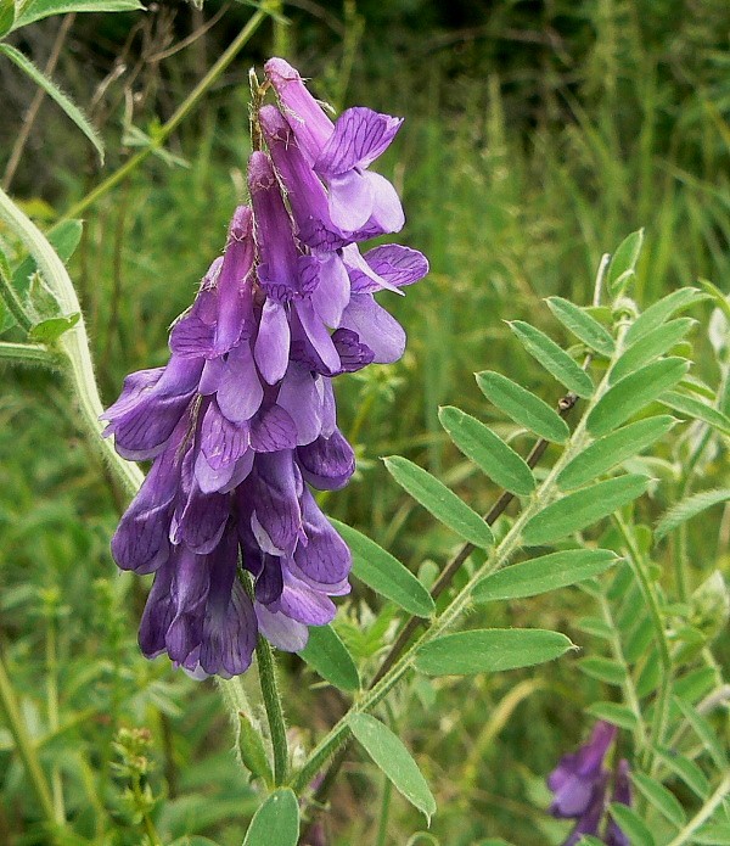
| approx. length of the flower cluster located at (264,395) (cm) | 6 |
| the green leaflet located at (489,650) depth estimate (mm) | 194 |
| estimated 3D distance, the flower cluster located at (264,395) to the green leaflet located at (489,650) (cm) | 4 |
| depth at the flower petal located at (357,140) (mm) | 171 |
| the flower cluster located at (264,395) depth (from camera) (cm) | 18 |
